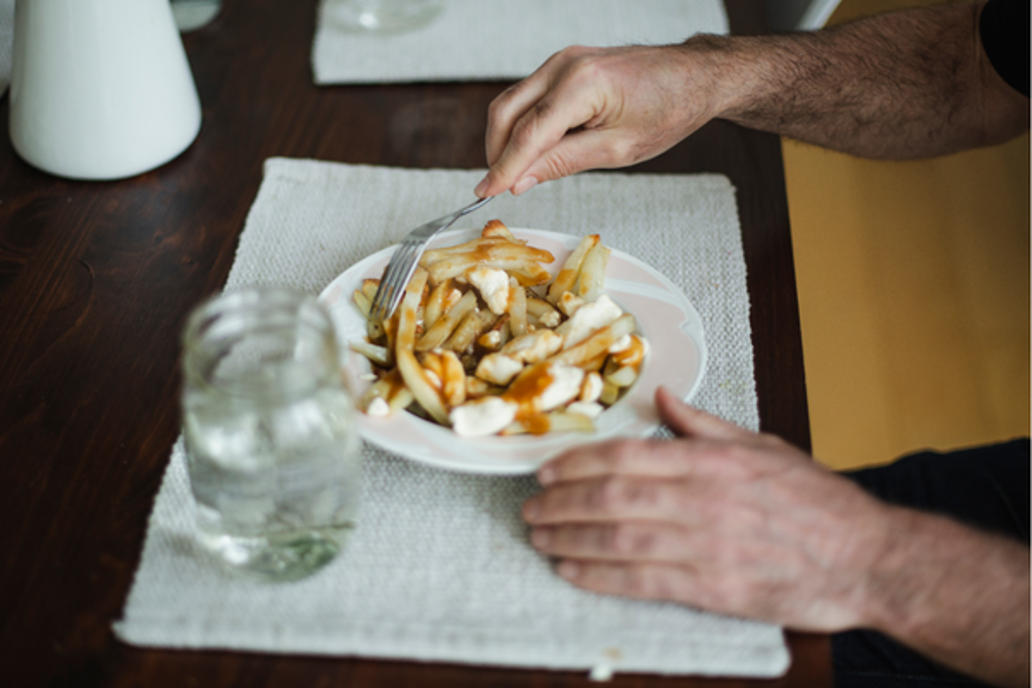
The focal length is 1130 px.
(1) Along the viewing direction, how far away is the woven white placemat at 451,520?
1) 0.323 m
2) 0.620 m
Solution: 2)
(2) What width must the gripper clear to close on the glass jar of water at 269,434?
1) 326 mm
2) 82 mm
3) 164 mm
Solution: 2)
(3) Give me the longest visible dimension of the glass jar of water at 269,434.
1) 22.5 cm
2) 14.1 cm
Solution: 2)
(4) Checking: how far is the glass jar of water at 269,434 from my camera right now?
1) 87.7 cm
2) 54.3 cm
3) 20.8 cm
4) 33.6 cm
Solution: 2)
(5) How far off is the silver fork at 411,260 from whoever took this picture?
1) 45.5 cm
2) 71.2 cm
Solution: 2)
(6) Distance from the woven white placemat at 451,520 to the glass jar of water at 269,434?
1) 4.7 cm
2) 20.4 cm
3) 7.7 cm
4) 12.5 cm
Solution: 4)
